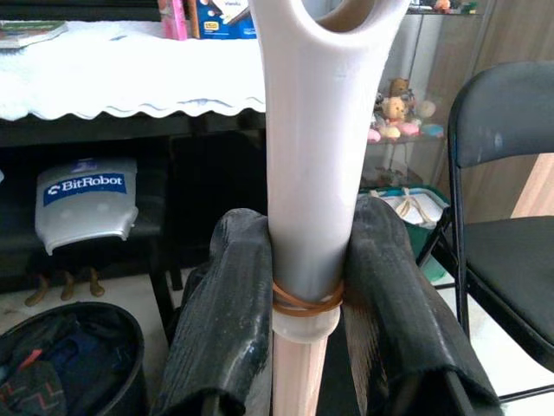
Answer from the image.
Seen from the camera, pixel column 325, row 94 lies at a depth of 2.4 in.
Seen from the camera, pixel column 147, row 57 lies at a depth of 23.2 in.
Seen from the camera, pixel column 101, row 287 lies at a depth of 41.8 in.
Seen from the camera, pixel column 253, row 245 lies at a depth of 3.1 in.
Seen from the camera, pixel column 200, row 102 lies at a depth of 24.8 in.
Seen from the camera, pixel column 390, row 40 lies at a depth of 2.4 in.
